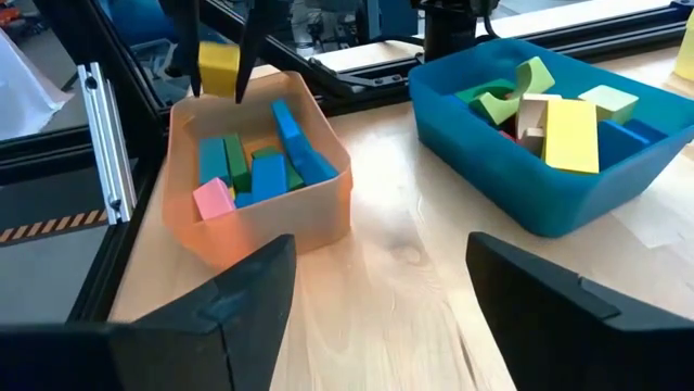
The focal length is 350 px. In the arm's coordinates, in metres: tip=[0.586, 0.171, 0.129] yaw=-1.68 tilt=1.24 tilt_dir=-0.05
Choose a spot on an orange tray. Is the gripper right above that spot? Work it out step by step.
Orange tray: pixel (255, 234)
Where the gripper would land: below the image
Gap right in the image ≈ -0.084 m
Gap up in the image ≈ 0.092 m
Image right, in the arm's axes = (cos(yaw), sin(yaw)) = (cos(-1.68), sin(-1.68)) = (-0.109, -0.994)
Image up, in the arm's axes = (-sin(yaw), cos(yaw)) = (0.994, -0.109)
Move = gap right · image right + gap up · image up = -0.084 · (-0.109, -0.994) + 0.092 · (0.994, -0.109) = (0.101, 0.073) m
New position = tip + move = (0.586, 0.171) + (0.101, 0.073) = (0.687, 0.244) m
Distance to move = √(0.101² + 0.073²) = 0.125 m
Lined up (within 0.02 m)? 0.125 ≥ 0.02, so no
